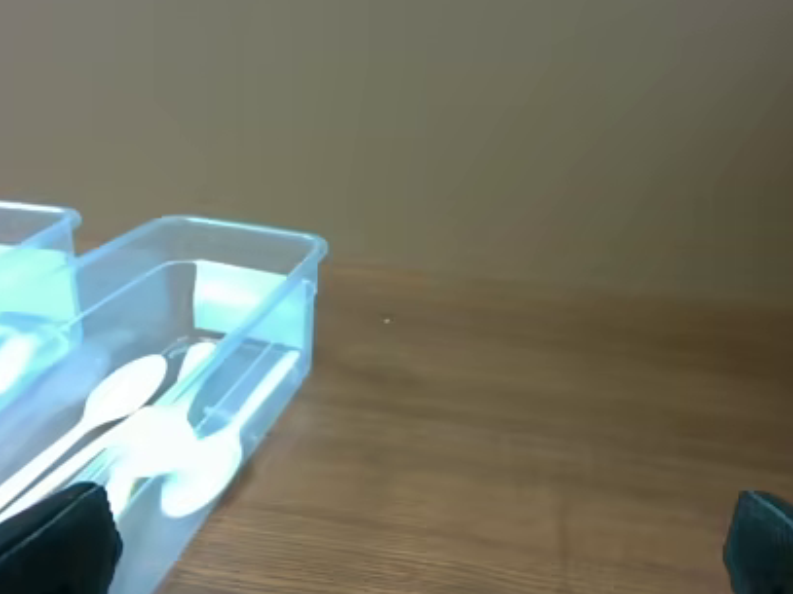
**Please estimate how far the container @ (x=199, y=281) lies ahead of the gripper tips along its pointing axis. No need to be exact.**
0.36 m

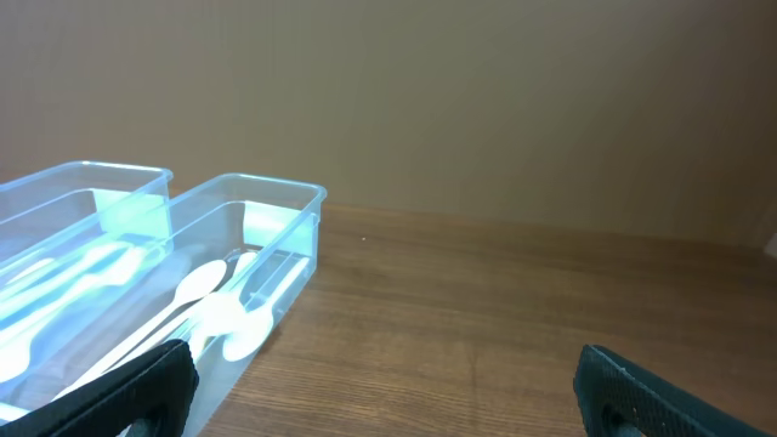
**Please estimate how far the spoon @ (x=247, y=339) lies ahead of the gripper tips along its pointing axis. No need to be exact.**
0.19 m

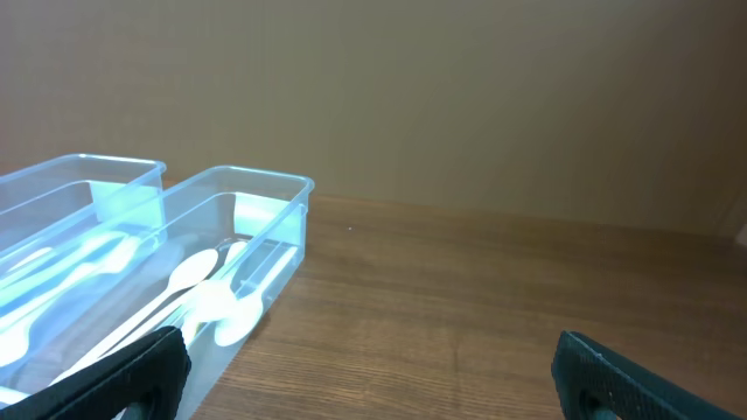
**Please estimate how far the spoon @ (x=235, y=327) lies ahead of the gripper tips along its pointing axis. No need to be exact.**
0.19 m

